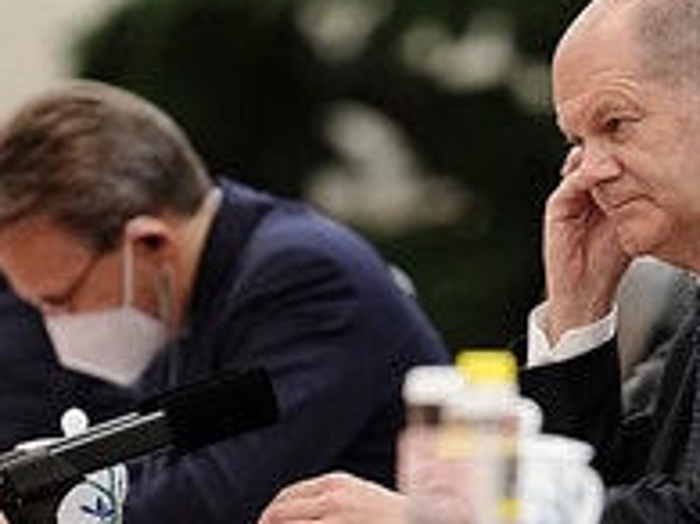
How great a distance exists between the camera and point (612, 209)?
7.74 meters

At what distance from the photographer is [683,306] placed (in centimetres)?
889

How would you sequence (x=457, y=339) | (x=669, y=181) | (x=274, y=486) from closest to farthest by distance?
1. (x=669, y=181)
2. (x=274, y=486)
3. (x=457, y=339)

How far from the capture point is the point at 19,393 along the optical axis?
36.1 feet

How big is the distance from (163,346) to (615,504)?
331cm

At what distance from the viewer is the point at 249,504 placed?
31.6ft

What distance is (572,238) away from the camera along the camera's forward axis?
8.36 metres

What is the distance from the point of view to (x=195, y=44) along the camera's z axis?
14.1m

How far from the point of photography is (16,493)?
7.50 m

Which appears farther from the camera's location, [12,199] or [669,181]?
[12,199]

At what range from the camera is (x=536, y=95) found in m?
14.2

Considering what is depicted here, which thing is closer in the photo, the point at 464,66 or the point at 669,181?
the point at 669,181

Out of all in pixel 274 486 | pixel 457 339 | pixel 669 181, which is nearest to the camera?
pixel 669 181

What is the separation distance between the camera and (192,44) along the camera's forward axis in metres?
14.1

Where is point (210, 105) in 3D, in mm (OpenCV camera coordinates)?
(-277, -309, 14012)

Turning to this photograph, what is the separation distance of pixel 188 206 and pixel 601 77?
8.02ft

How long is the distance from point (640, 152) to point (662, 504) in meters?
0.88

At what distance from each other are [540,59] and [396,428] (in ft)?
13.8

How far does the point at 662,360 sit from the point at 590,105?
1.17 m

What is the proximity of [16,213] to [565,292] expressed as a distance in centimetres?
173

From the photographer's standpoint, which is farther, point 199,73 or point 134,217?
point 199,73

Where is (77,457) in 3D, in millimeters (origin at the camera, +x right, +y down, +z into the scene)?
(-289, 208, 7517)

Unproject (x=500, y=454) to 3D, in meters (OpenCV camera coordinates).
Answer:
(0.12, 0.15, 5.66)
